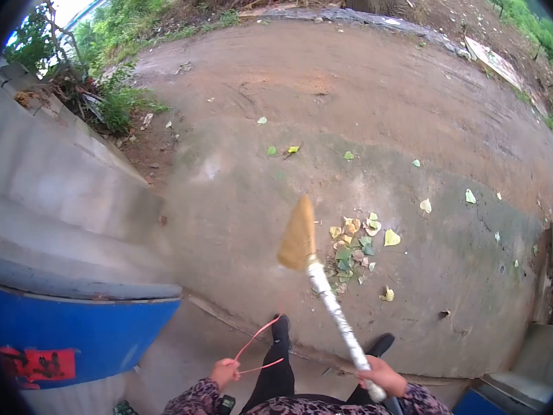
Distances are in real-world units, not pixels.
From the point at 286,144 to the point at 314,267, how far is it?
1039mm

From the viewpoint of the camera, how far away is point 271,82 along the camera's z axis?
5.895ft

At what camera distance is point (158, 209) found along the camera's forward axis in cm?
142.5

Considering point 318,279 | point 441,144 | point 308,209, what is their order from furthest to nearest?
point 441,144 > point 308,209 > point 318,279

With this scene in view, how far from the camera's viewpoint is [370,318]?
1.001m

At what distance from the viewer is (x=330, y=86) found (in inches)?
64.28

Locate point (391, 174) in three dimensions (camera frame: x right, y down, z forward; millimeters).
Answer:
(770, -226, 1275)

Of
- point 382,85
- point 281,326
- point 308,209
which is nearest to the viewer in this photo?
point 308,209

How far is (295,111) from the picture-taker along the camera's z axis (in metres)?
1.623

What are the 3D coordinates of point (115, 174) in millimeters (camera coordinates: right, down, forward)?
(-1007, -201, 1031)

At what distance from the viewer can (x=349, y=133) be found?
4.768ft

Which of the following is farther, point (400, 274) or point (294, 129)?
point (294, 129)

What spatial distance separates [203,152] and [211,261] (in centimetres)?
86.7

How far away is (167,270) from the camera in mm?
1254

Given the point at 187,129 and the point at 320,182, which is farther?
the point at 187,129

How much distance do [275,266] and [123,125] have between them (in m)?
2.067

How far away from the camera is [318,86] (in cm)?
164.8

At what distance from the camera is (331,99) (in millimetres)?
1592

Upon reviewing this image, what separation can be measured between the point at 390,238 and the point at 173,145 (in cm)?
188.8

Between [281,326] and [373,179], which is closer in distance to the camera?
[281,326]

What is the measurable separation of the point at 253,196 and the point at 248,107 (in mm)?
890

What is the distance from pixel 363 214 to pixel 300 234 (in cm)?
56.4

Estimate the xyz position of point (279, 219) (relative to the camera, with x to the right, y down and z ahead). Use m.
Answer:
(0.019, 0.070, 1.267)
